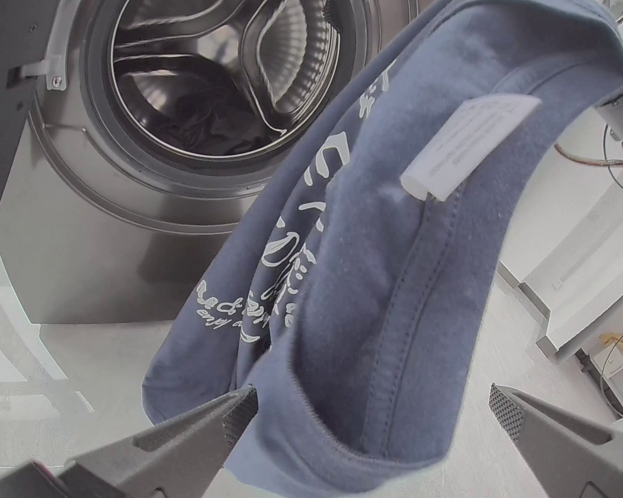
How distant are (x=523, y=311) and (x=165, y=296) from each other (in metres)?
2.213

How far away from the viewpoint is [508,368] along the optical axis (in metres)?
0.815

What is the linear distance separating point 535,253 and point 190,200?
8.195ft

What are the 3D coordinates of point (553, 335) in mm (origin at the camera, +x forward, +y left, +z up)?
(998, -1441, -524)

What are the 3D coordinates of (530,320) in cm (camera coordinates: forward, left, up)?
(140.5, -167.5, -55.1)

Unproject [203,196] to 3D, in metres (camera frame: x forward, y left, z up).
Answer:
(0.332, 0.147, 0.070)

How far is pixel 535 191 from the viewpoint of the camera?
1.593m

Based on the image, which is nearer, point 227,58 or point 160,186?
point 160,186

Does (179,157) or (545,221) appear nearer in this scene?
(179,157)

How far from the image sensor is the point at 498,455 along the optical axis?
0.449m

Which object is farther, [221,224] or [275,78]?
[275,78]

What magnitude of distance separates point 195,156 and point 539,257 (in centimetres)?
250.9

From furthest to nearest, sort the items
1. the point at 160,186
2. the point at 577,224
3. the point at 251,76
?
1. the point at 577,224
2. the point at 251,76
3. the point at 160,186

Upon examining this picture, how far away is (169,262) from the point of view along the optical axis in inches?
14.75

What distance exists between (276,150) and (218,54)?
0.269 meters

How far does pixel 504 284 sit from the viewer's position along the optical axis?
174.9 centimetres

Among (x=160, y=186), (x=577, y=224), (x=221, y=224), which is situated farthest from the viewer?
(x=577, y=224)

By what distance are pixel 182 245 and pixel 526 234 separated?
247.8cm

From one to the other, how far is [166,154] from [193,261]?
16.6cm

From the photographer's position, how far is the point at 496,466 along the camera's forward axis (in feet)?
1.373

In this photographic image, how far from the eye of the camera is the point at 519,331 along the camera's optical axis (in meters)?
1.158

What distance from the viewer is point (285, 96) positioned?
55.0 cm

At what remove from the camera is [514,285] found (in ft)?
5.883
